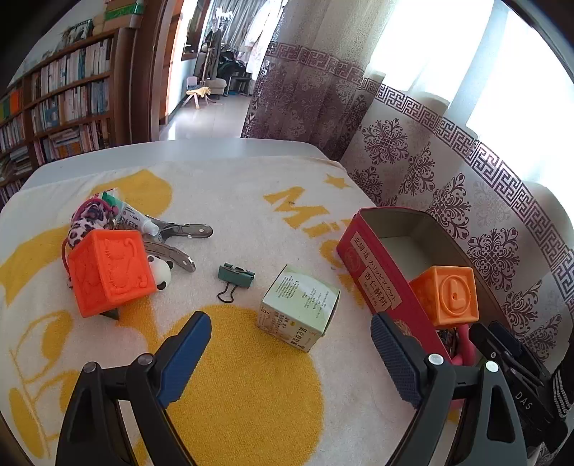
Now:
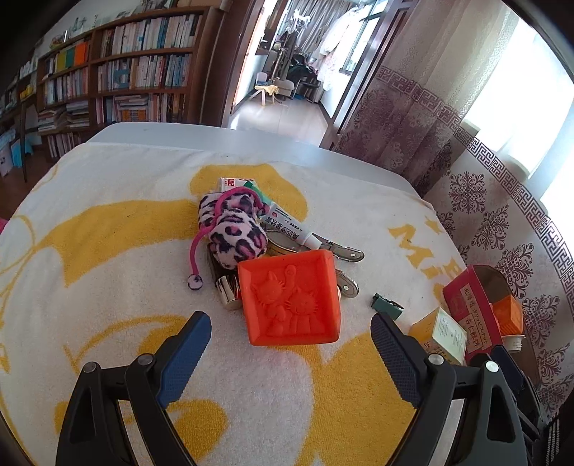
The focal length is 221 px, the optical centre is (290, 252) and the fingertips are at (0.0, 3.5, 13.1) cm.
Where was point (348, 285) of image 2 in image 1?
[186, 260]
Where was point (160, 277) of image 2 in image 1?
[55, 284]
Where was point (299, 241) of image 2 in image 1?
[140, 230]
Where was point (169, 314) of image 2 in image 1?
[58, 309]
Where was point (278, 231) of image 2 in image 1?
[126, 226]
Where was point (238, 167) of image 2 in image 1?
[121, 180]
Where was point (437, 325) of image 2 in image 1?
[275, 286]
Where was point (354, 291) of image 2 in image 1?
[191, 265]
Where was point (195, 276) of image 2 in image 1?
[69, 277]
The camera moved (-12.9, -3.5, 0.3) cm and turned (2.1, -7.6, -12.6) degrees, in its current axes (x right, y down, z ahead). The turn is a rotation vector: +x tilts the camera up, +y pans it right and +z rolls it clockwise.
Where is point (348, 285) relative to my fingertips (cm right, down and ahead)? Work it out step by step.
Same point in image 1: (186, 260)
Lens distortion: too large to triangulate
Depth ≈ 20.1 cm
Right of the camera ≈ 5.5 cm
Down from the camera ≈ 3.2 cm
Offset = (right, down, depth) − fingertips = (5.5, 3.2, 20.1) − (0.0, 3.5, 13.1) = (5.5, -0.3, 7.0) cm
Would the fingertips close on that exact spot? no
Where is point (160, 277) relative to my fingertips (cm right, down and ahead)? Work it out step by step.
Same point in image 1: (55, 284)
Lens distortion: too large to triangulate
Depth ≈ 16.3 cm
Right of the camera ≈ -11.0 cm
Down from the camera ≈ 2.1 cm
Offset = (right, down, depth) − fingertips = (-11.0, 2.1, 16.3) − (0.0, 3.5, 13.1) = (-11.0, -1.4, 3.2) cm
Would the fingertips close on that exact spot? no
